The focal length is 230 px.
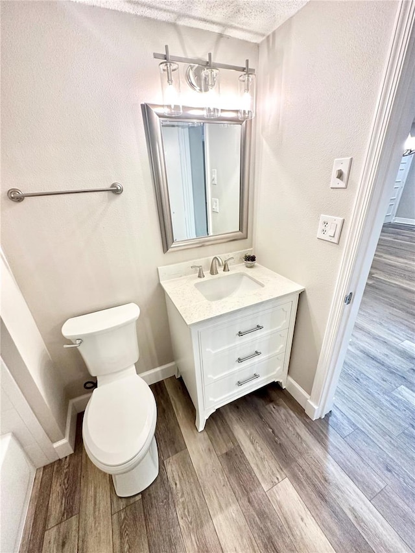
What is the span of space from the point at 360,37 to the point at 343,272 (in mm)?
897

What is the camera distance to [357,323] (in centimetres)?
230

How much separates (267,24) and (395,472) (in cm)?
240

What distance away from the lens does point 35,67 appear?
954 millimetres

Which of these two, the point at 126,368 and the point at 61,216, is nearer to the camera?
the point at 61,216

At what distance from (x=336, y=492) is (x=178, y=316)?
1.17 m

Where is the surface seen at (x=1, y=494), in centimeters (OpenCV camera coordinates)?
(-85, 90, 94)

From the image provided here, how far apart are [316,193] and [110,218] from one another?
1093 mm

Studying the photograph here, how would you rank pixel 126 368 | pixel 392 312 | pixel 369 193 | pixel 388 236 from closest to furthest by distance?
1. pixel 369 193
2. pixel 126 368
3. pixel 392 312
4. pixel 388 236

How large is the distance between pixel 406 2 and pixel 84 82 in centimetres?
122

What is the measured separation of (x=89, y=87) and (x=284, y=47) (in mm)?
982

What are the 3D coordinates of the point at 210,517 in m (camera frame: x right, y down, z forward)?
(0.01, 1.13, 1.07)

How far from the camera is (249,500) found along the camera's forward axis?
1118 millimetres

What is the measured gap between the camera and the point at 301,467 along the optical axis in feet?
4.04

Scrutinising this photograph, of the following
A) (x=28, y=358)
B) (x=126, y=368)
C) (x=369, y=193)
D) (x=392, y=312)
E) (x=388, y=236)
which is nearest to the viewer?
(x=369, y=193)

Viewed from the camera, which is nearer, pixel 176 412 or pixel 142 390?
pixel 142 390

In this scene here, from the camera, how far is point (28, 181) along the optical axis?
3.49 feet

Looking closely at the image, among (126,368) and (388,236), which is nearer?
(126,368)

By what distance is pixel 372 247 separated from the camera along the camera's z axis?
3.39ft

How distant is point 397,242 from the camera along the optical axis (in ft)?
14.2

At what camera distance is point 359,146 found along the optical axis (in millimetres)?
913

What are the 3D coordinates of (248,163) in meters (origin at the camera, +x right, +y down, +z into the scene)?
(0.27, -0.74, 1.49)

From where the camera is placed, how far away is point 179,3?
983 millimetres
